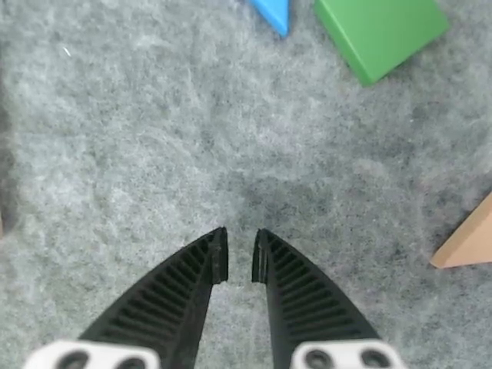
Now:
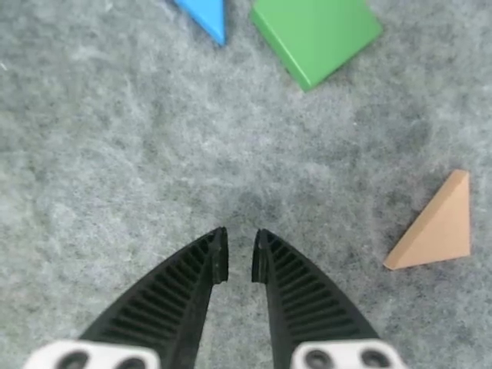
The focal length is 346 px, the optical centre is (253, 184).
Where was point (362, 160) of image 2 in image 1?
[416, 158]
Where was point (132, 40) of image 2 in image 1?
[195, 29]
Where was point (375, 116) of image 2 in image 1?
[433, 114]
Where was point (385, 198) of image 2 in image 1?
[435, 197]
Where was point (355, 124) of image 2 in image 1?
[412, 122]
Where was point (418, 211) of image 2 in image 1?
[468, 211]
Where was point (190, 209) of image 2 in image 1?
[243, 200]
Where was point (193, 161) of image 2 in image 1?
[247, 153]
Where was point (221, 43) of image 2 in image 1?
[283, 34]
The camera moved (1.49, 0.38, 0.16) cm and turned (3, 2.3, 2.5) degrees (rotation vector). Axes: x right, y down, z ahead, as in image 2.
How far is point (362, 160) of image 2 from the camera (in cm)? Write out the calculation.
Same point in image 1: (416, 158)
Lens distortion: small
Without the rotation = (416, 158) rotated by (-3, -2.3, -2.5) degrees = (398, 170)
Disparity in x = 398 - 362 = 36 px
Pixels from centre = 398 - 253 = 145 px
Depth = (focal length · move right - pixels from centre · move ahead) / disparity = (346 · 1.49 - 145 · 0.16) / 36 = (515.54 - 23.2) / 36 = 492.34 / 36 = 13.7 cm
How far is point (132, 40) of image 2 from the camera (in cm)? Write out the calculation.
Same point in image 1: (195, 29)
Lens distortion: small
Without the rotation = (195, 29) rotated by (-3, -2.3, -2.5) degrees = (176, 52)
Disparity in x = 176 - 132 = 44 px
Pixels from centre = 176 - 253 = -77 px
Depth = (focal length · move right - pixels from centre · move ahead) / disparity = (346 · 1.49 - (-77) · 0.16) / 44 = (515.54 - (-12.32)) / 44 = 527.86 / 44 = 12.0 cm
